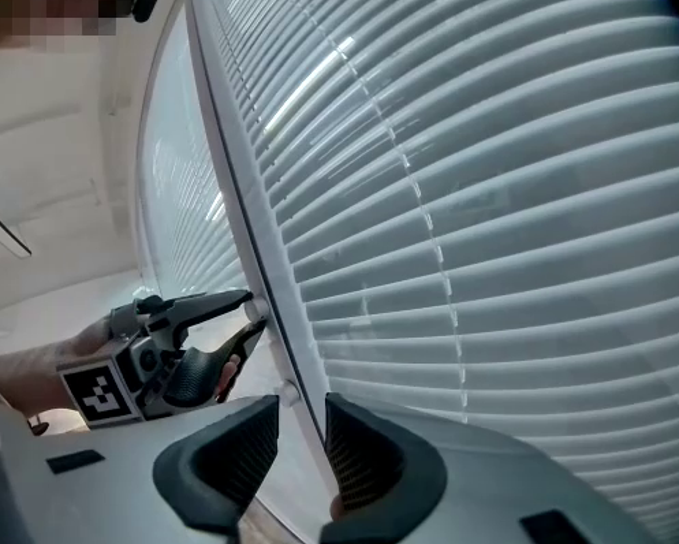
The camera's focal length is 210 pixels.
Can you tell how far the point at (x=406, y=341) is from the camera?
0.162m

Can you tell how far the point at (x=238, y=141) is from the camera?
0.228m

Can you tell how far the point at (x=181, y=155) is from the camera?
0.387m

